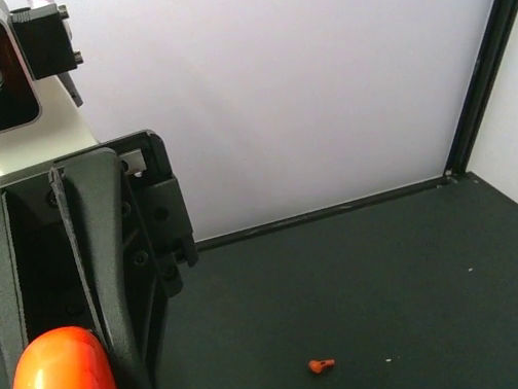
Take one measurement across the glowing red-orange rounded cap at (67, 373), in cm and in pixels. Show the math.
Real size: about 2.2 cm
Edge pixels: (15, 373), (110, 373)
Size in pixels = 110 - 15 = 95 px
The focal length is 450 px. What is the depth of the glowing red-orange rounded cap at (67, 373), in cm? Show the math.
Depth = focal length * real size / size in pixels = 450 * 2.2 / 95 = 10.4 cm
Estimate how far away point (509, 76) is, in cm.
78.7
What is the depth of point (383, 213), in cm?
80.2
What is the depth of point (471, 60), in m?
0.817
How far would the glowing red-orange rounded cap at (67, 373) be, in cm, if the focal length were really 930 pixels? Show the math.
Depth = focal length * real size / size in pixels = 930 * 2.2 / 95 = 21.5 cm
